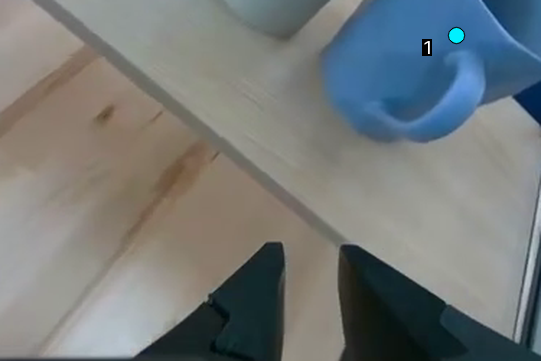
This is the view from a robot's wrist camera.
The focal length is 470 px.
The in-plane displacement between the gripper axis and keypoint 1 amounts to 0.06 meters to the right and 0.05 meters up.
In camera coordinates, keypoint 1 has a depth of 0.19 meters.
